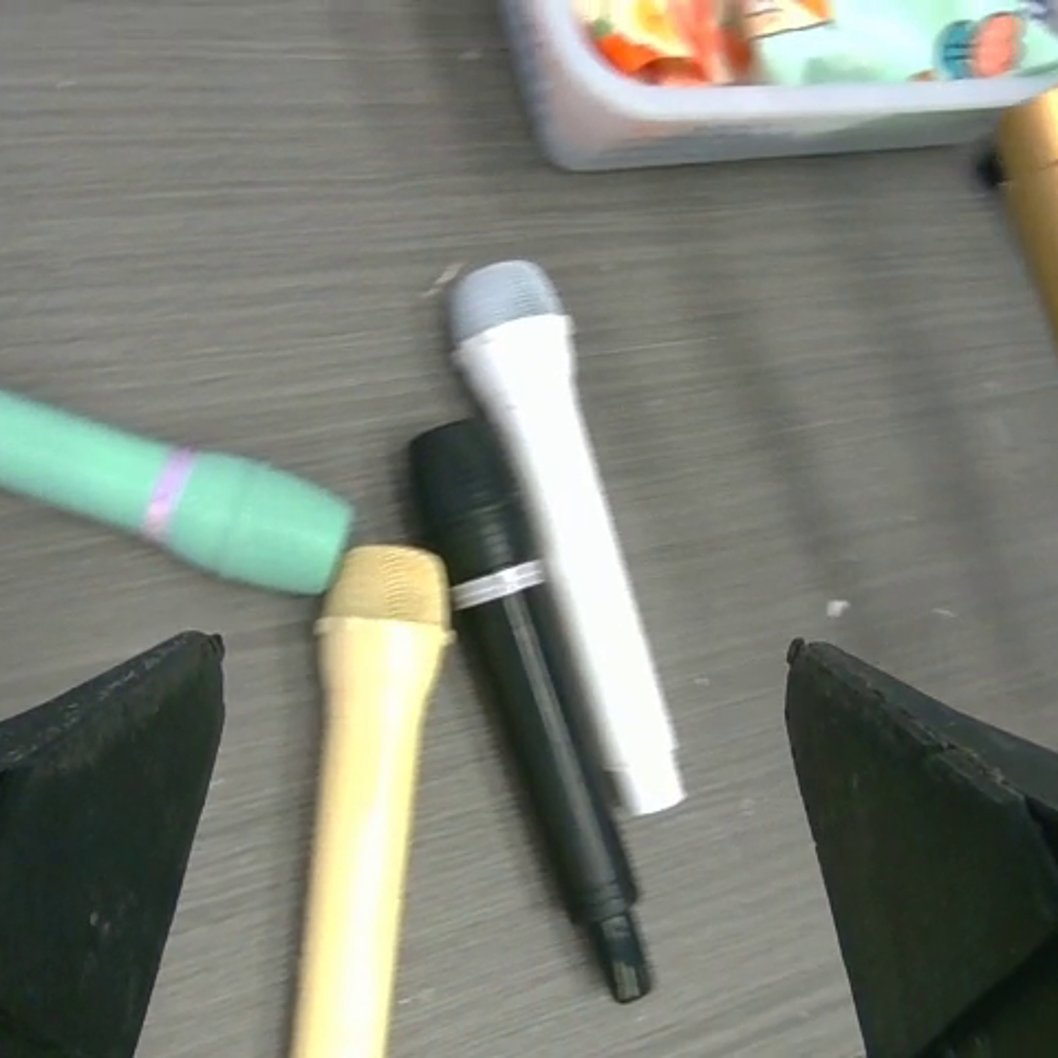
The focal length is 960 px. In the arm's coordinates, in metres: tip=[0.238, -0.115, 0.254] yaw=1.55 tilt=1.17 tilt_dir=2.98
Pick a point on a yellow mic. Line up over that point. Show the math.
Yellow mic: at (366, 772)
Where the gripper would land: (322, 737)
Gap right in the picture: about 0.015 m
Gap up in the picture: about -0.012 m
Picture right, in the arm's axes = (cos(yaw), sin(yaw)) = (cos(1.55), sin(1.55)) = (0.021, 1.000)
Picture up, in the arm's axes = (-sin(yaw), cos(yaw)) = (-1.000, 0.021)
Move = gap right * picture right + gap up * picture up = 0.015 * (0.021, 1.000) + (-0.012) * (-1.000, 0.021) = (0.012, 0.015) m
Goal = tip + move = (0.238, -0.115) + (0.012, 0.015) = (0.250, -0.100) m
Distance to move = sqrt(0.012^2 + 0.015^2) = 0.019 m
Already lined up (within 0.02 m)? 0.019 < 0.02, so yes
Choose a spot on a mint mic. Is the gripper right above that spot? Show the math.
Mint mic: at (5, 441)
Where the gripper would land: (322, 737)
Gap right in the picture: about -0.115 m
Gap up in the picture: about 0.098 m
Picture right, in the arm's axes = (cos(yaw), sin(yaw)) = (cos(1.55), sin(1.55)) = (0.021, 1.000)
Picture up, in the arm's axes = (-sin(yaw), cos(yaw)) = (-1.000, 0.021)
Move = gap right * picture right + gap up * picture up = -0.115 * (0.021, 1.000) + 0.098 * (-1.000, 0.021) = (-0.100, -0.113) m
Goal = tip + move = (0.238, -0.115) + (-0.100, -0.113) = (0.138, -0.228) m
Distance to move = sqrt((-0.100)^2 + (-0.113)^2) = 0.151 m
Lined up (within 0.02 m)? 0.151 >= 0.02, so no
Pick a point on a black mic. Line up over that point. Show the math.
Black mic: at (519, 640)
Where the gripper would land: (322, 737)
Gap right in the picture: about 0.073 m
Gap up in the picture: about 0.039 m
Picture right, in the arm's axes = (cos(yaw), sin(yaw)) = (cos(1.55), sin(1.55)) = (0.021, 1.000)
Picture up, in the arm's axes = (-sin(yaw), cos(yaw)) = (-1.000, 0.021)
Move = gap right * picture right + gap up * picture up = 0.073 * (0.021, 1.000) + 0.039 * (-1.000, 0.021) = (-0.037, 0.074) m
Goal = tip + move = (0.238, -0.115) + (-0.037, 0.074) = (0.201, -0.041) m
Distance to move = sqrt((-0.037)^2 + 0.074^2) = 0.083 m
Already lined up (within 0.02 m)? 0.083 >= 0.02, so no
